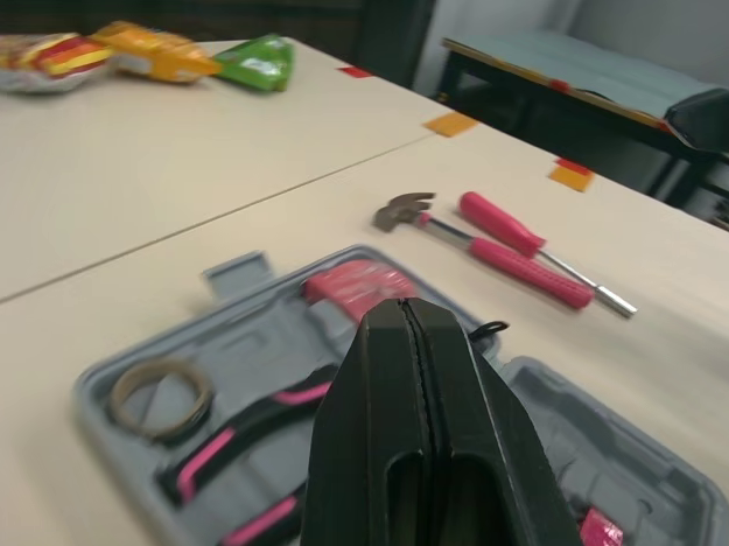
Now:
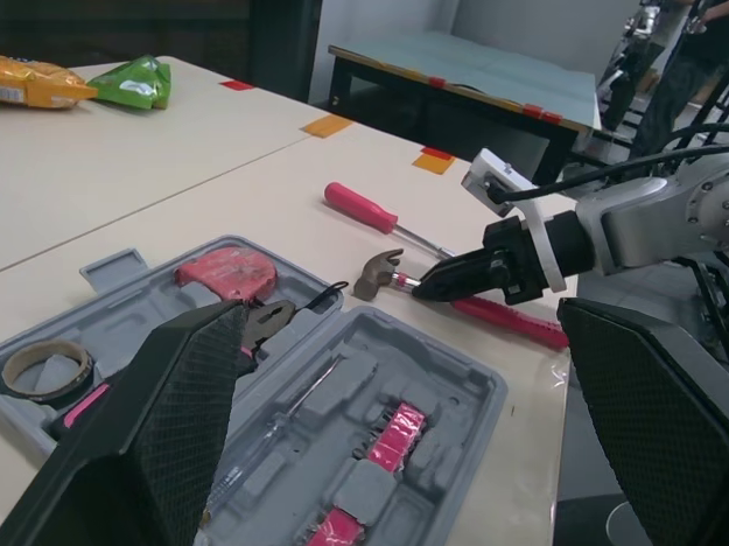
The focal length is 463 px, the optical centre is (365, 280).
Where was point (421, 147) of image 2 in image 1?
[555, 158]
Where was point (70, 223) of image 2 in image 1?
[187, 209]
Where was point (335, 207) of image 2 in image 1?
[469, 219]
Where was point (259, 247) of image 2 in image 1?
[397, 264]
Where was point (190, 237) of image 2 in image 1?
[314, 240]
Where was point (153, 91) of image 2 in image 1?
[276, 71]
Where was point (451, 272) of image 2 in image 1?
hidden
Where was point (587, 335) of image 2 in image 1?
on the gripper
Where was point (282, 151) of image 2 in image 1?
[406, 148]
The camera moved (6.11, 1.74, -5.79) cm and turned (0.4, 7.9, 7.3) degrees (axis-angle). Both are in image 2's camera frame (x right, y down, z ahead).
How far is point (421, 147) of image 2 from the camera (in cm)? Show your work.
In image 1: (555, 158)
Lens distortion: small
With the camera's turn undone = (555, 158) rotated by (-0.4, -7.9, -7.3) degrees = (468, 148)
Disparity in x = 468 - 421 = 47 px
Pixels from centre = 468 - 365 = 103 px
Depth = (focal length * move right - pixels from centre * move ahead) / disparity = (463 * 6.11 - 103 * (-5.79)) / 47 = (2828.93 - (-596.37)) / 47 = 3425.3 / 47 = 72.9 cm
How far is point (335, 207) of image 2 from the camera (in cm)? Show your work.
In image 1: (469, 219)
Lens distortion: small
With the camera's turn undone = (469, 219) rotated by (-0.4, -7.9, -7.3) degrees = (396, 215)
Disparity in x = 396 - 335 = 61 px
Pixels from centre = 396 - 365 = 31 px
Depth = (focal length * move right - pixels from centre * move ahead) / disparity = (463 * 6.11 - 31 * (-5.79)) / 61 = (2828.93 - (-179.49)) / 61 = 3008.42 / 61 = 49.3 cm
